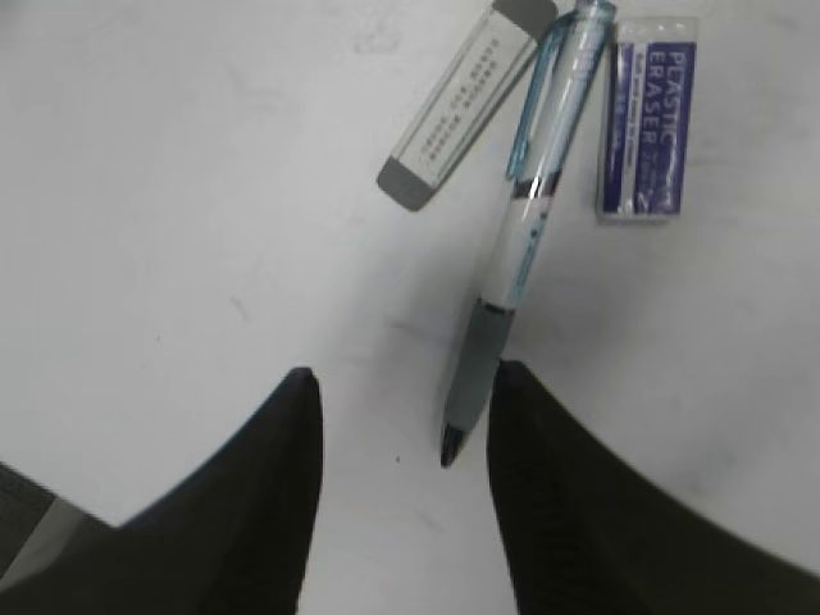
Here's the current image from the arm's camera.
Q: Relative to the gripper, how far over to the left or right is the pen? A rough figure will do.
A: right by 4 cm
Q: Along the gripper's pointing direction, how far is the fingertip plane from the grey-white eraser at column 460, row 108? A rough figure will do.
A: roughly 7 cm
Q: From the wrist camera view, how far is the blue eraser at column 650, row 122 from the fingertips? A rough figure will do.
A: roughly 10 cm
Q: For the fingers to point straight at the grey-white eraser at column 460, row 108, how much horizontal and vertical travel is needed? A rough figure will do.
A: right by 2 cm, then up by 5 cm
Q: Depth of the pen from the viewer? A rough figure will do.
A: roughly 18 cm
